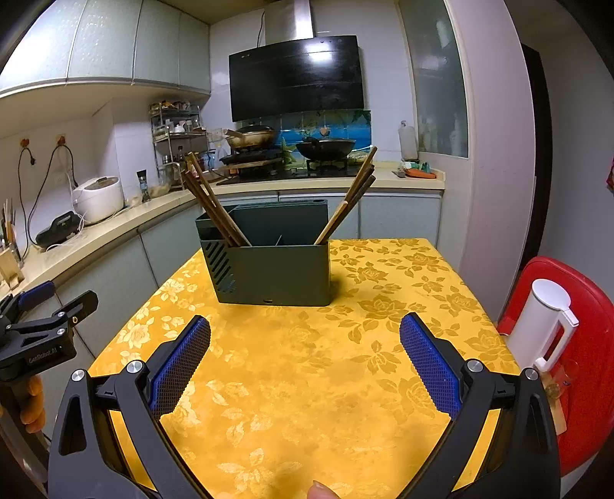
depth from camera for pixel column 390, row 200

Roughly 95.4 cm.

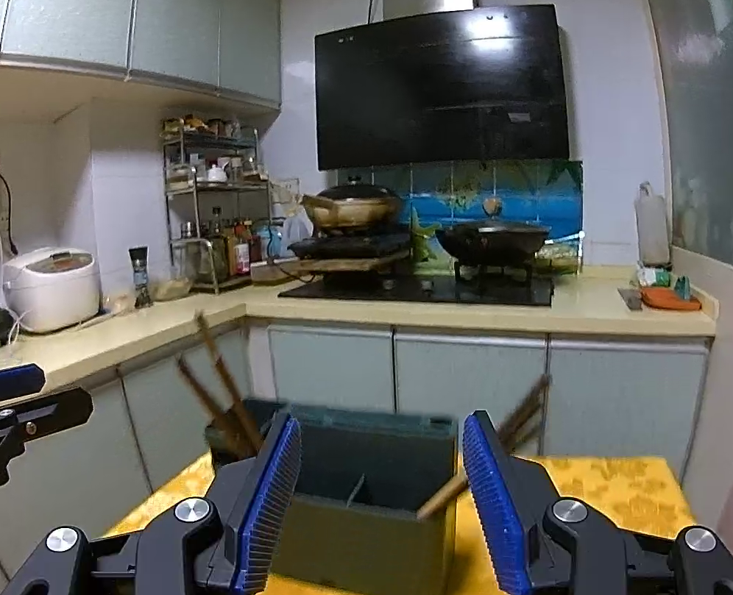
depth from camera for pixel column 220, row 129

Roughly 147.7 cm.

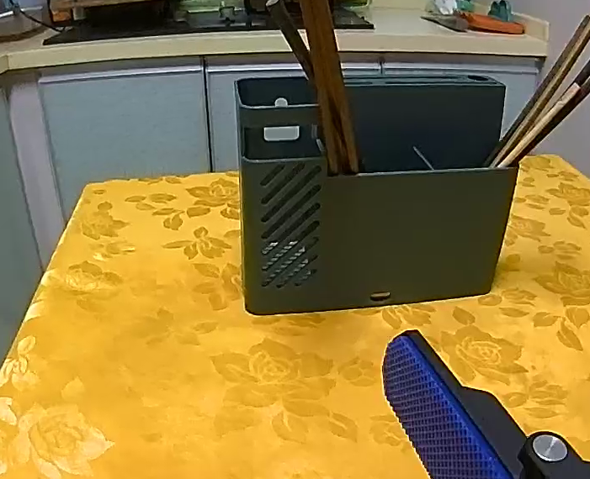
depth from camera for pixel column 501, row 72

Roughly 102.1 cm.

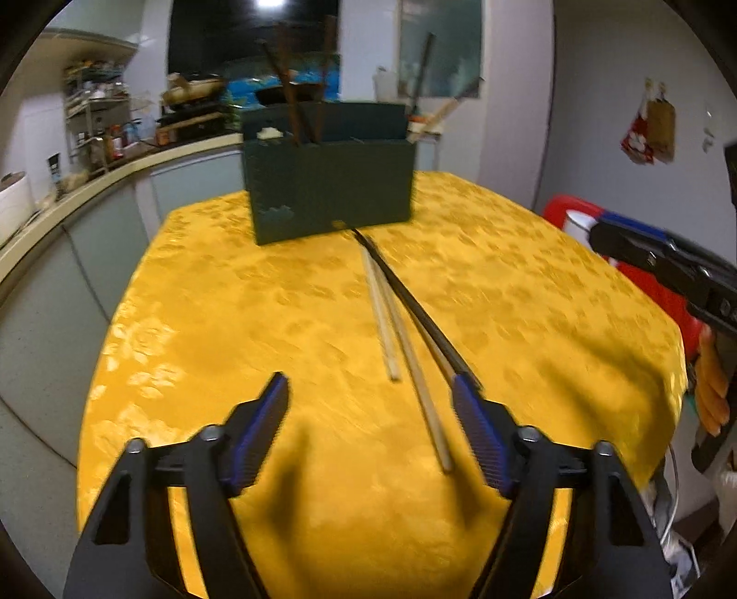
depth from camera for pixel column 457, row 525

Roughly 10.4 cm.

